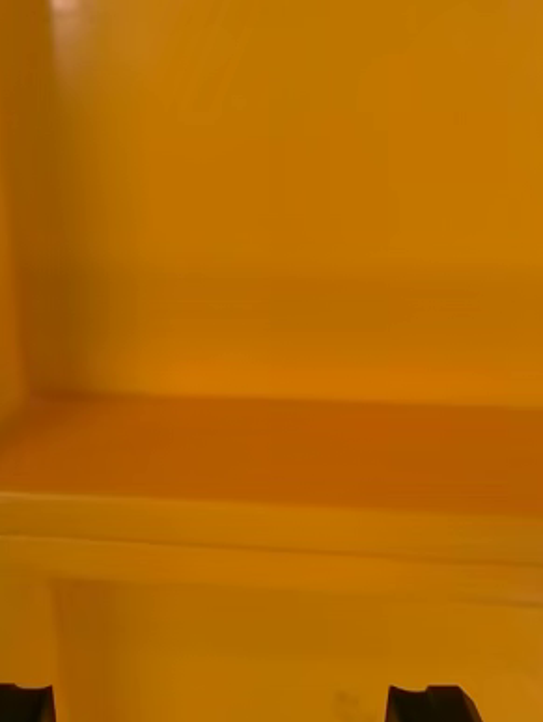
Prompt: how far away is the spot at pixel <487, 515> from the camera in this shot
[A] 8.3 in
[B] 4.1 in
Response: A

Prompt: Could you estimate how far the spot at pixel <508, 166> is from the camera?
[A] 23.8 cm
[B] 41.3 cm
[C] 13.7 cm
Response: A

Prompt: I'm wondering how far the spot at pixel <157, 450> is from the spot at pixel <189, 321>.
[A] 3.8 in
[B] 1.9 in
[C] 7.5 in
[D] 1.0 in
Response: B

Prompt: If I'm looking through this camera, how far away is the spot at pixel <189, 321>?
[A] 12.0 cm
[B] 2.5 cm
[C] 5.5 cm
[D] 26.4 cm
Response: D

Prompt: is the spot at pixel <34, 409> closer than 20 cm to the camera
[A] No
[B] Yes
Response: A

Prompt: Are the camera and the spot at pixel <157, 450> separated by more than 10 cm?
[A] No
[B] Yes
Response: B

